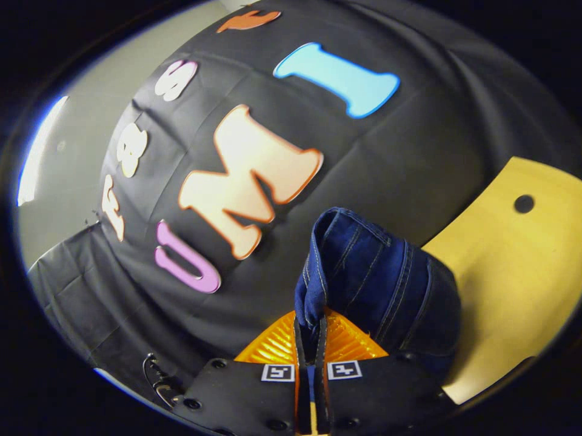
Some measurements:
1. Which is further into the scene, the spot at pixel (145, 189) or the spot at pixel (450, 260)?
spot at pixel (145, 189)
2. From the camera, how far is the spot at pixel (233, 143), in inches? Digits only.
14.5
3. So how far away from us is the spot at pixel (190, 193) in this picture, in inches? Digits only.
16.6
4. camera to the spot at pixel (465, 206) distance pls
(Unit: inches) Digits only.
13.1
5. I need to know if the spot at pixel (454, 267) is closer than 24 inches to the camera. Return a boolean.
True
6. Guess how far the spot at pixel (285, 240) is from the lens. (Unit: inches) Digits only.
16.7
